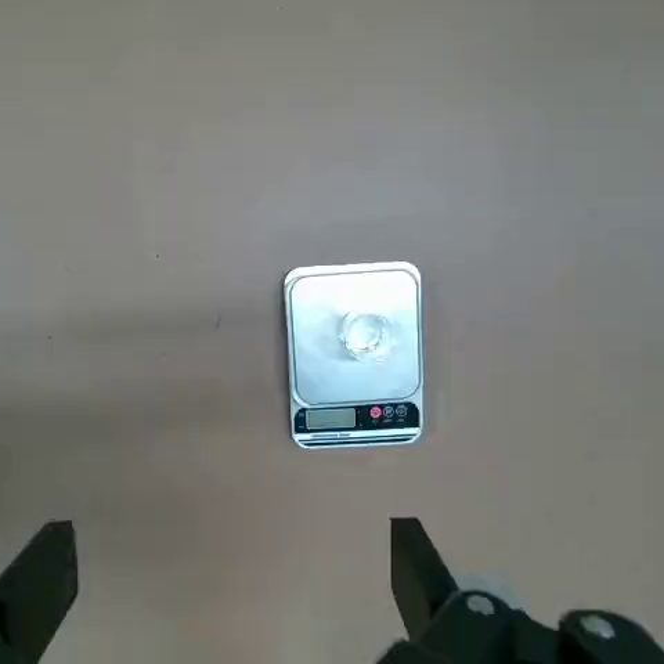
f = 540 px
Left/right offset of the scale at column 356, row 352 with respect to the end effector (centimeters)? Right: 10.2 centimeters
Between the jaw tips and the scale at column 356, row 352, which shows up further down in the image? The jaw tips
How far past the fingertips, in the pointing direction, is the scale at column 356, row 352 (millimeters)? 418 millimeters
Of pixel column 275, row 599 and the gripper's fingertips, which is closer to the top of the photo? The gripper's fingertips
